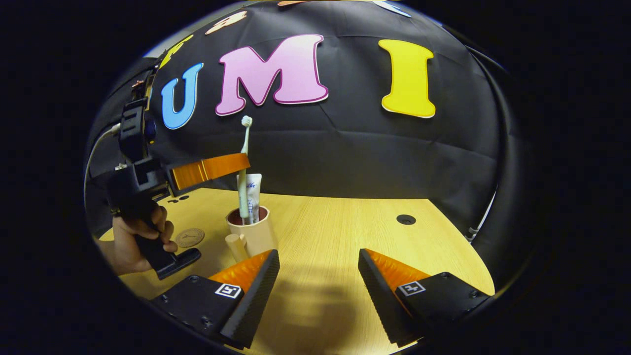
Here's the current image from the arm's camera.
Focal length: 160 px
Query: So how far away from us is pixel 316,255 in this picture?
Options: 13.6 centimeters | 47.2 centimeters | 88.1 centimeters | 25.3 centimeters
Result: 25.3 centimeters
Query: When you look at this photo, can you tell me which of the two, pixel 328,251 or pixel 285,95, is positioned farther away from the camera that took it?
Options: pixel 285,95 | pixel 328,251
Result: pixel 285,95
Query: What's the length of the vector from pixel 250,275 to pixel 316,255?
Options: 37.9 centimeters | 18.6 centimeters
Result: 18.6 centimeters
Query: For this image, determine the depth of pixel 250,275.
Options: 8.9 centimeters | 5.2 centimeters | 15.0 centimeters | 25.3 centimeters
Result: 8.9 centimeters
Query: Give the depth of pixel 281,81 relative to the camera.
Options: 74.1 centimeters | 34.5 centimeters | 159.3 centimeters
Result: 34.5 centimeters
